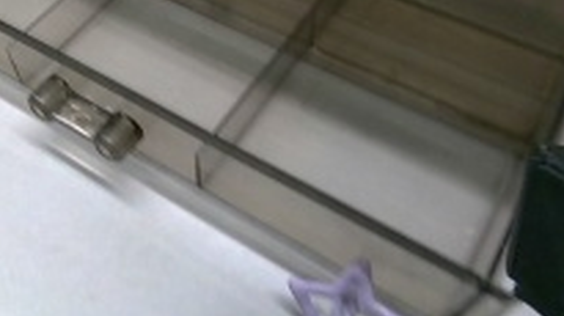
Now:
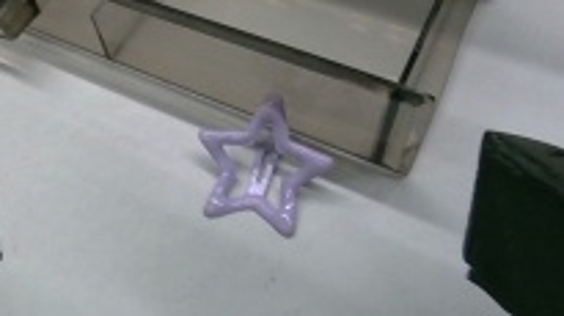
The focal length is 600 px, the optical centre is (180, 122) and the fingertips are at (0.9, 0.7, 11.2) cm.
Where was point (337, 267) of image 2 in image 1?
out of view
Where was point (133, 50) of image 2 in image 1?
[222, 182]
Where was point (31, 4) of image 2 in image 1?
[138, 131]
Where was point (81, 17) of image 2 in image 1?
[182, 150]
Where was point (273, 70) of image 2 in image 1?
[357, 232]
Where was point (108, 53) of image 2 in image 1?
[199, 181]
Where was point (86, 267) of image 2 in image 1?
out of view
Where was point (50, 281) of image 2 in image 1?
out of view
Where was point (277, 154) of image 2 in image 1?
[356, 306]
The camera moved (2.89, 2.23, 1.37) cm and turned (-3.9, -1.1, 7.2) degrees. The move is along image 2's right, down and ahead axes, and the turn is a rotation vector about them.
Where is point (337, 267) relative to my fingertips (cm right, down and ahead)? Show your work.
In image 1: out of view, so can't triangulate
Estimated depth ≈ 12.0 cm
Right of the camera = (x − centre x) × depth ÷ focal length = (337 − 180) × 12.0 ÷ 600 = 3.1 cm
Down from the camera = (y − centre y) × depth ÷ focal length = (267 − 122) × 12.0 ÷ 600 = 2.9 cm
From the fingertips = (right, down, depth) − fingertips = (3.1, 2.9, 12.0) − (0.9, 0.7, 11.2) = (2.2, 2.2, 0.8) cm
Between the fingers? no
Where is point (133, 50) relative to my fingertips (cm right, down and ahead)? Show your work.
In image 1: (222, 182)
Lens distortion: small
Corrected for the turn = (222, 182) rotated by (3.9, 1.1, -7.2) degrees = (238, 135)
Parallax in x = 238 − 133 = 105 px
Pixels from centre = 238 − 180 = 58 px
Depth = (focal length × move right − pixels from centre × move ahead) ÷ parallax = (600 × 2.89 − 58 × 1.37) ÷ 105 = (1734 − 79.46) ÷ 105 = 1654.54 ÷ 105 = 15.8 cm
Right of the camera = (x − centre x) × depth ÷ focal length = (133 − 180) × 15.8 ÷ 600 = -1.2 cm
Down from the camera = (y − centre y) × depth ÷ focal length = (50 − 122) × 15.8 ÷ 600 = -1.9 cm
From the fingertips = (right, down, depth) − fingertips = (-1.2, -1.9, 15.8) − (0.9, 0.7, 11.2) = (-2.1, -2.6, 4.6) cm
Between the fingers? no
